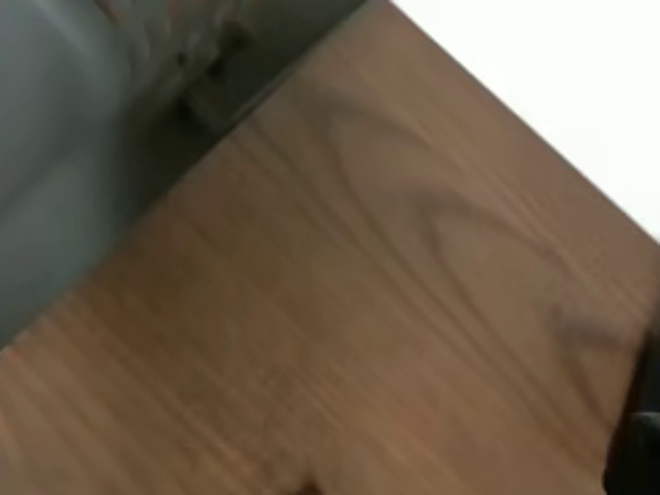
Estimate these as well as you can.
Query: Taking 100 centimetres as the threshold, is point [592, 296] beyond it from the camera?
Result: no
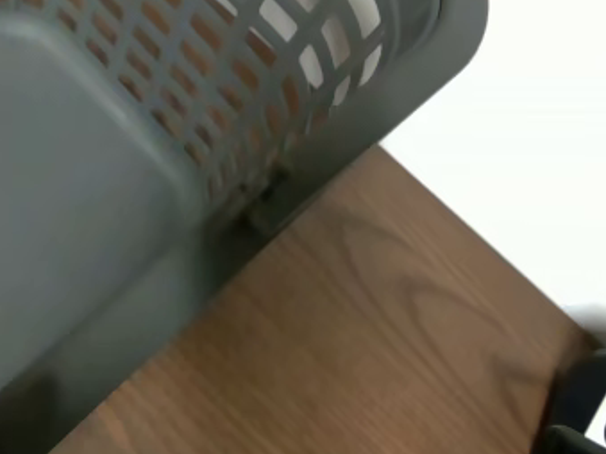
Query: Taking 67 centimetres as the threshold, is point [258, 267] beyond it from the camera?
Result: no
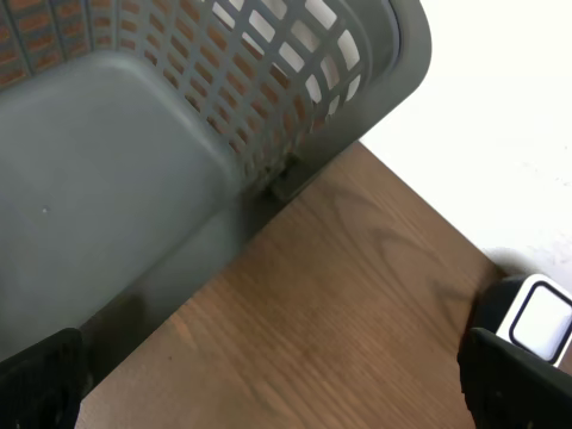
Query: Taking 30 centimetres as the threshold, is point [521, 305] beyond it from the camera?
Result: yes
